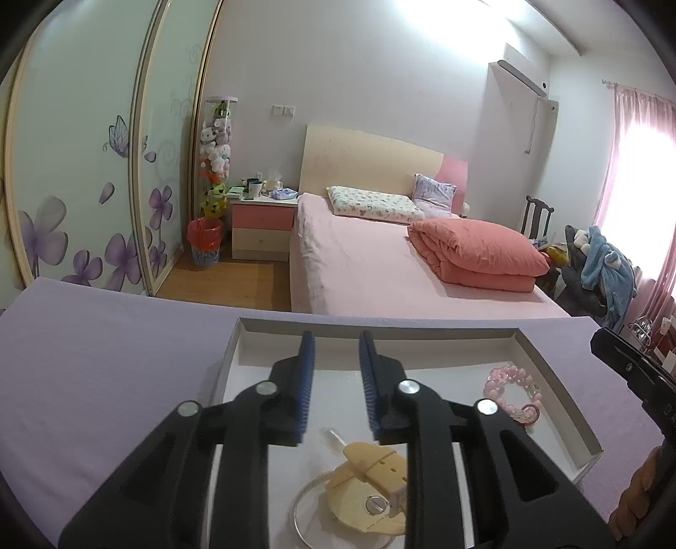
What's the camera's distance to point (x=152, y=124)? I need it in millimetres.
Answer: Somewhere near 945 mm.
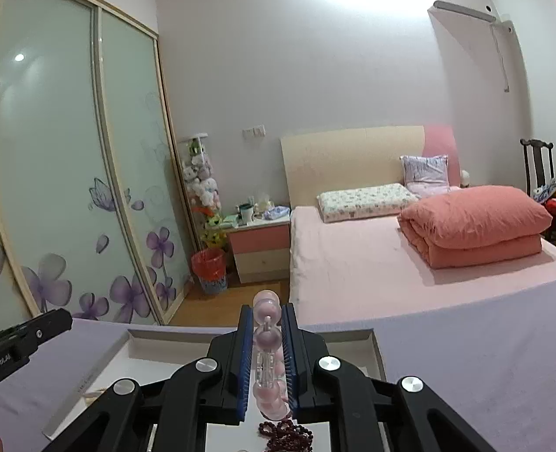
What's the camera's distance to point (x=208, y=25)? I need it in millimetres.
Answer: Somewhere near 1802 mm.
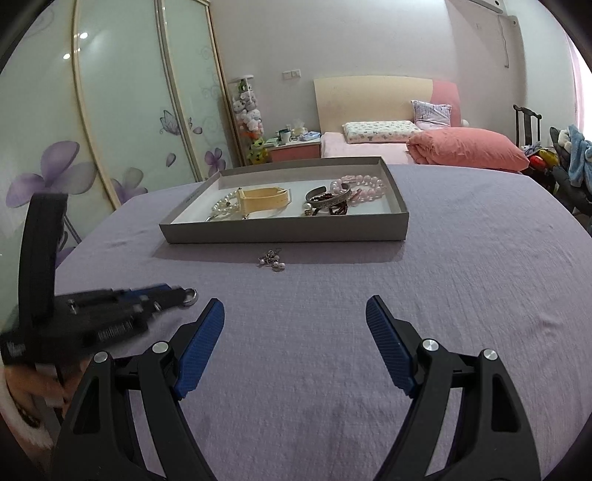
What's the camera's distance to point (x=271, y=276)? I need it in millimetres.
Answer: Somewhere near 223 mm.
